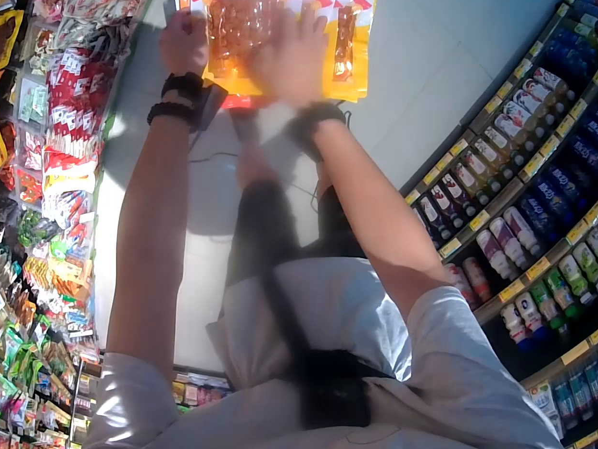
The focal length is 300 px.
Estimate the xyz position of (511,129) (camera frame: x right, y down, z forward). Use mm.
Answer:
(863, -389, 926)

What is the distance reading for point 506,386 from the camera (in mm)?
167

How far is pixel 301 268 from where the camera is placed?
1.627ft

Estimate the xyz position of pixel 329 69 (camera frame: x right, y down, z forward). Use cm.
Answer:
(5.2, -25.6, 44.2)

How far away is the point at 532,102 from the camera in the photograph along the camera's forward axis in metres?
0.827

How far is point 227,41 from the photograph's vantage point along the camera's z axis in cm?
39.1

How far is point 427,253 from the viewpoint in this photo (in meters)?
0.274

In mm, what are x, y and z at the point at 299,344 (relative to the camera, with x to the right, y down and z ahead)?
(2, 168, 390)

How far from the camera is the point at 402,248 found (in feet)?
0.900

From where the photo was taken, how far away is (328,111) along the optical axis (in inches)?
12.72

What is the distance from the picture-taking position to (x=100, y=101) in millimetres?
703

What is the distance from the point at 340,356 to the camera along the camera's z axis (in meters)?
0.380
